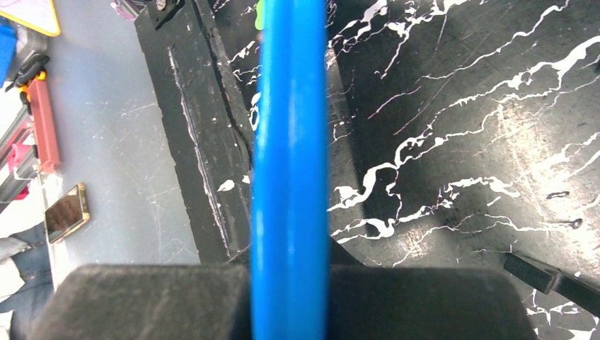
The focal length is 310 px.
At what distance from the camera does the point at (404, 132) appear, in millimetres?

277 mm

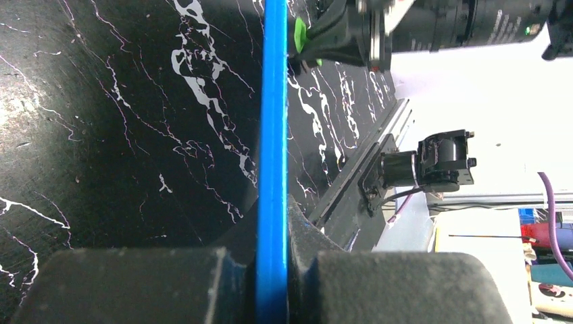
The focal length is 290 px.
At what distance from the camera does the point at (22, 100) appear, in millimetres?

152 mm

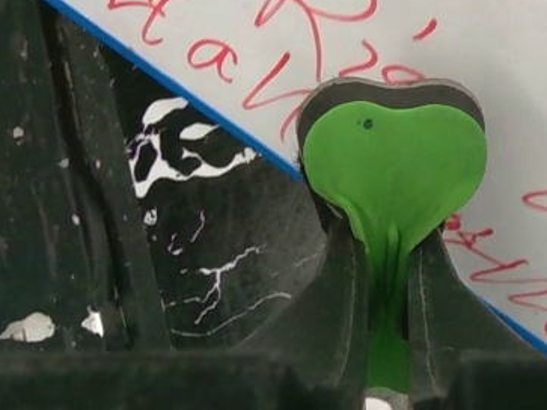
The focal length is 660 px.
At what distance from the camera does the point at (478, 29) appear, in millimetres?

154 mm

